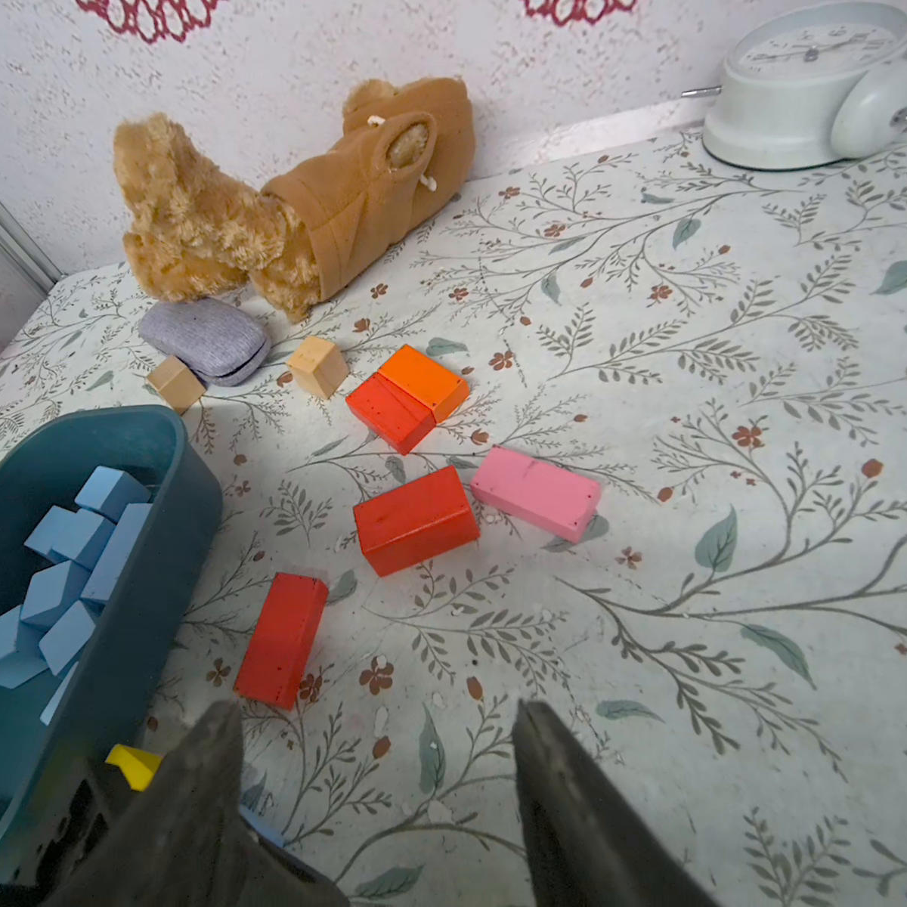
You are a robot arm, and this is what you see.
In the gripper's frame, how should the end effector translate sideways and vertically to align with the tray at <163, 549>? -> 12.0cm to the left, 8.4cm down
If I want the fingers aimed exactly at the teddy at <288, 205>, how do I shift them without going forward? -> 7.1cm to the left, 6.7cm up
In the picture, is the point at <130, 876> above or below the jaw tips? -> below
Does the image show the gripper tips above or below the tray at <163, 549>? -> below
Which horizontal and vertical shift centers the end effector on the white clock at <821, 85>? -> 27.8cm to the right, 13.5cm up
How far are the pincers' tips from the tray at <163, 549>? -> about 21.8cm
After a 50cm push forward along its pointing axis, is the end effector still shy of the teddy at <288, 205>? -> no
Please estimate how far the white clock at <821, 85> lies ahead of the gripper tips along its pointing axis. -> about 32.2cm
